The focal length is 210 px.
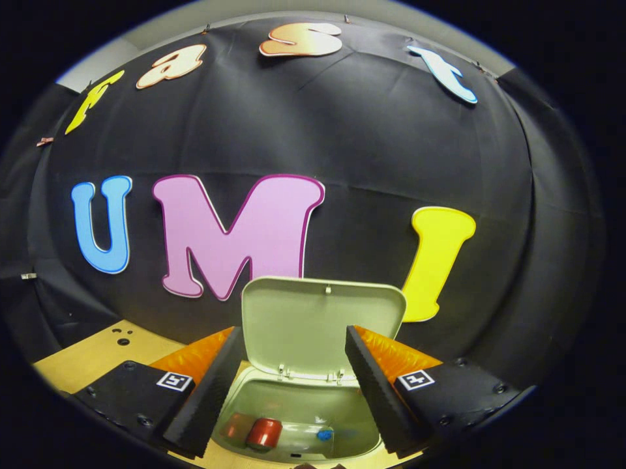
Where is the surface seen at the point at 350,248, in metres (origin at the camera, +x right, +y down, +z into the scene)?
(0.067, 0.028, 0.369)

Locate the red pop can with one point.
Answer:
(263, 434)

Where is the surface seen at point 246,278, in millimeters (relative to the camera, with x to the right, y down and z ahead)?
(-127, 96, 384)

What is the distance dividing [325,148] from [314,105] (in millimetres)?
103

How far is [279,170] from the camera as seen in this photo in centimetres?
34.0

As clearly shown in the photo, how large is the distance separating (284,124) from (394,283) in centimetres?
39.2

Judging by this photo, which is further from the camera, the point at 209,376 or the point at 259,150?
the point at 259,150

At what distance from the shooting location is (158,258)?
1.233 feet

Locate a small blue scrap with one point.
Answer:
(323, 434)

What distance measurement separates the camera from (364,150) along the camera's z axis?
330 millimetres

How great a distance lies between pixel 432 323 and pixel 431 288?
12.5 centimetres

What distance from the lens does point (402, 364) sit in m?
0.08

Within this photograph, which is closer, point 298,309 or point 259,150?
point 298,309

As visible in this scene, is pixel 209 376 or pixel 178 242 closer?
pixel 209 376

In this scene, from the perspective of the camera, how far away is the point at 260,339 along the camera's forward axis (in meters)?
0.22

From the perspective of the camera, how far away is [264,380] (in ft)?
0.71

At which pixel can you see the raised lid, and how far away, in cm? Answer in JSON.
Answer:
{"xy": [320, 322], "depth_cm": 21.3}

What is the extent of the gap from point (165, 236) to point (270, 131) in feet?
1.04

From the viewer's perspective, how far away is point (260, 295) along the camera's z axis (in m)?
0.21

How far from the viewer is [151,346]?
1.563ft
